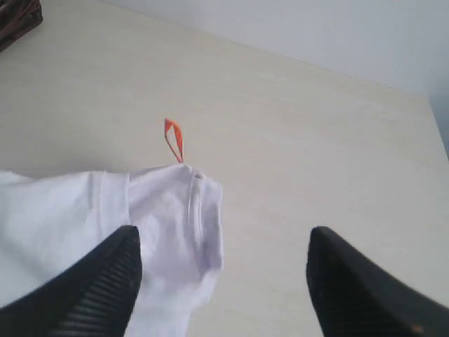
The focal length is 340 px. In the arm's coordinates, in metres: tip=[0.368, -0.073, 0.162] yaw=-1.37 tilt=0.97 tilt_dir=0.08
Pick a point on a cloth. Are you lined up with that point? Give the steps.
Cloth: pixel (184, 262)
Spot straight below the gripper: (174, 329)
Gap right in the picture ≈ 0.004 m
Gap up in the picture ≈ 0.052 m
Picture right, in the arm's axes = (cos(yaw), sin(yaw)) = (cos(-1.37), sin(-1.37)) = (0.199, -0.980)
Picture up, in the arm's axes = (-sin(yaw), cos(yaw)) = (0.980, 0.199)
Move = gap right × picture right + gap up × picture up = 0.004 × (0.199, -0.980) + 0.052 × (0.980, 0.199) = (0.052, 0.006) m
New position = tip + move = (0.368, -0.073) + (0.052, 0.006) = (0.420, -0.067) m
Length of the move = √(0.052² + 0.006²) = 0.052 m
Lined up (within 0.02 m)? 0.052 ≥ 0.02, so no
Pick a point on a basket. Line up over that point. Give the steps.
Basket: pixel (21, 15)
Spot straight below the gripper: (174, 329)
Gap right in the picture ≈ -0.204 m
Gap up in the picture ≈ 0.320 m
Picture right, in the arm's axes = (cos(yaw), sin(yaw)) = (cos(-1.37), sin(-1.37)) = (0.199, -0.980)
Picture up, in the arm's axes = (-sin(yaw), cos(yaw)) = (0.980, 0.199)
Move = gap right × picture right + gap up × picture up = -0.204 × (0.199, -0.980) + 0.320 × (0.980, 0.199) = (0.273, 0.264) m
New position = tip + move = (0.368, -0.073) + (0.273, 0.264) = (0.641, 0.191) m
Length of the move = √(0.273² + 0.264²) = 0.380 m
Lined up to begin with (within 0.02 m)? 0.380 ≥ 0.02, so no
